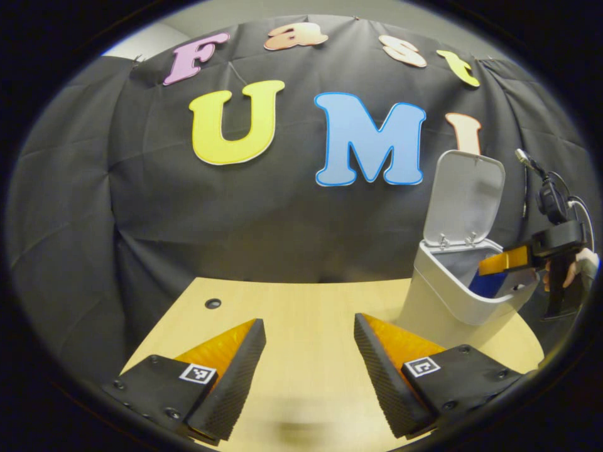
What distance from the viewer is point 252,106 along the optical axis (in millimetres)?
478

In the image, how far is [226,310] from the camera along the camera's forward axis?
51.4 cm

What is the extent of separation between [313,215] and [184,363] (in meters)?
0.53

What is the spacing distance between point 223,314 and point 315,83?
0.81 m

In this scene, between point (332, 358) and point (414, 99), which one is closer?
point (332, 358)

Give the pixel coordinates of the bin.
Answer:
(453,301)

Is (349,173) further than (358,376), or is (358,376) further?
(349,173)

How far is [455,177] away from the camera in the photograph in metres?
0.27

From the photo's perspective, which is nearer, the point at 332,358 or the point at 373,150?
the point at 332,358

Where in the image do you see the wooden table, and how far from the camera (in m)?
(291, 307), 0.537 m

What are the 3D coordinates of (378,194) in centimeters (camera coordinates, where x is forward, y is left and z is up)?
(53.8, -21.9, 10.2)

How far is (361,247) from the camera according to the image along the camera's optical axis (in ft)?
1.96

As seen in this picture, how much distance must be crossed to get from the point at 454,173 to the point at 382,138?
0.28 meters

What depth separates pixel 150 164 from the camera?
53.2 centimetres

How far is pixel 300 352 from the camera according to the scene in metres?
0.37

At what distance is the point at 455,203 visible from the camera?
291 millimetres

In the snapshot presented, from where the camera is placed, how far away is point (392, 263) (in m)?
0.61

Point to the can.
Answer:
(486,282)

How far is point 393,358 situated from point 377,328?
3.6cm

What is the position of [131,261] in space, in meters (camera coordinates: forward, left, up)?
(0.664, 0.783, -0.176)
